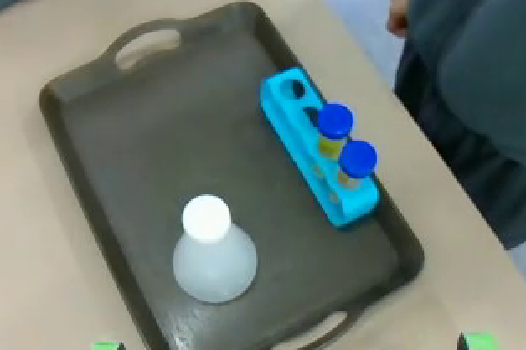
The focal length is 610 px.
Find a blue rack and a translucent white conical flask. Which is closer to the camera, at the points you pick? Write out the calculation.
Blue rack: pixel (292, 104), depth ≈ 62.5 cm
Translucent white conical flask: pixel (213, 258), depth ≈ 52.3 cm
Compare the depths: 52.3 < 62.5
Answer: translucent white conical flask
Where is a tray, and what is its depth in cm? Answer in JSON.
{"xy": [158, 124], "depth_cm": 67.2}
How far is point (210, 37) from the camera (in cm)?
72.4
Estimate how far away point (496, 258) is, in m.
0.63
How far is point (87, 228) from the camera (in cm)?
62.2
